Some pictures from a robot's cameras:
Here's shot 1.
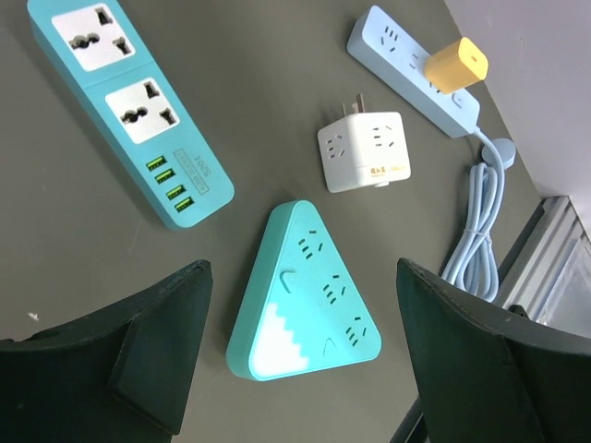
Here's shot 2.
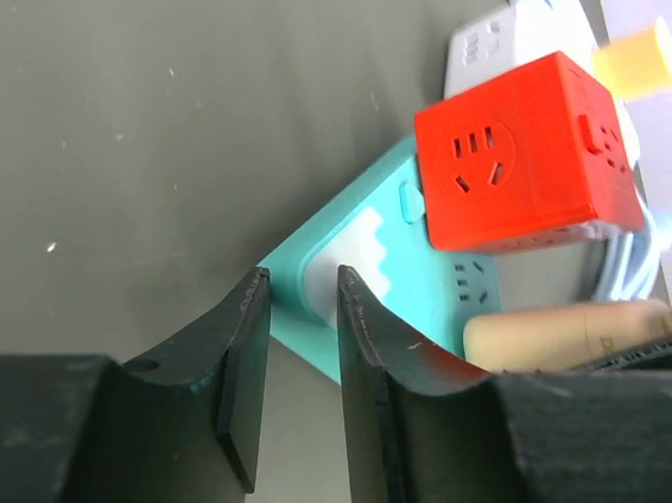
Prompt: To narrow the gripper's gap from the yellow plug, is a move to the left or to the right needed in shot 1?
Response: right

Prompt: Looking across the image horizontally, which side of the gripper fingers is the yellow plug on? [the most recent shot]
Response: right

